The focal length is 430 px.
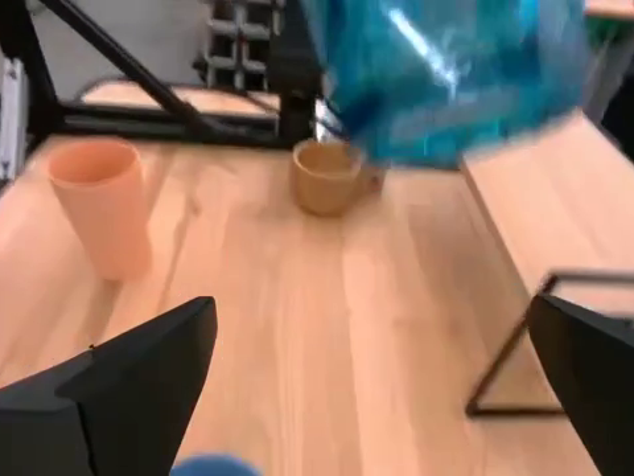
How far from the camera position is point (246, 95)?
2.536 feet

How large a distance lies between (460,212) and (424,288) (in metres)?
0.17

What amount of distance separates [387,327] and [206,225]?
0.25 metres

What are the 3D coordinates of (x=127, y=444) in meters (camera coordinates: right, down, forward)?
(-0.031, 0.034, 0.071)

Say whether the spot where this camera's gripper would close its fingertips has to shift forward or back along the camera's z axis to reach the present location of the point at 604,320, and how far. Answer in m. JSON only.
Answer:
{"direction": "back", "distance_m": 0.024}

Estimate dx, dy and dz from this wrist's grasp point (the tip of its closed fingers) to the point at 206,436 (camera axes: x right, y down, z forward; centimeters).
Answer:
(-10.3, 14.1, 23.6)

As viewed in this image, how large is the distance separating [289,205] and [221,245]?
113 mm

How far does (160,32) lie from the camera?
10.075 ft

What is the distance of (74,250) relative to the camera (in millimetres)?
477

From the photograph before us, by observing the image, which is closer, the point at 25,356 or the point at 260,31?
the point at 25,356

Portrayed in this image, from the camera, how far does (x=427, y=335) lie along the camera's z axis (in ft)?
1.43

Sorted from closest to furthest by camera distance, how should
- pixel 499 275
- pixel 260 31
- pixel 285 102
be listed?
pixel 499 275
pixel 285 102
pixel 260 31

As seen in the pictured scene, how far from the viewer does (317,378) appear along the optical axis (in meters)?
0.39

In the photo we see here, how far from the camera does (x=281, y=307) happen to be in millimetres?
447

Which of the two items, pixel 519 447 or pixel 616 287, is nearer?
pixel 616 287

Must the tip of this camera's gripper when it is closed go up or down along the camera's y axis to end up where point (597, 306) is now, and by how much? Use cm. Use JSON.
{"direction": "down", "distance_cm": 2.8}

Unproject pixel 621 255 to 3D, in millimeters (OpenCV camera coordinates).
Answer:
(245, 14, 332)

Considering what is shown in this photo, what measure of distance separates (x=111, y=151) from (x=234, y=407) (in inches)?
10.22

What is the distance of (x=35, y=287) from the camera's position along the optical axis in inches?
17.14

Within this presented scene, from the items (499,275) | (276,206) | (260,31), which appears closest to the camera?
(499,275)

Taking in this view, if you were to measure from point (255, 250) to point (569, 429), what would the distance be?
1.190ft

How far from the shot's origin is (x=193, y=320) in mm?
93

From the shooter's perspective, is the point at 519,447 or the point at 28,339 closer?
the point at 519,447

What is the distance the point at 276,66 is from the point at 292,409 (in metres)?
0.42

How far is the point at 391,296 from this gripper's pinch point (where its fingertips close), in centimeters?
37.0

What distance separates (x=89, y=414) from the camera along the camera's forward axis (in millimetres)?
61

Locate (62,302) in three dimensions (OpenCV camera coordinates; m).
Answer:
(-0.251, 0.063, 0.427)
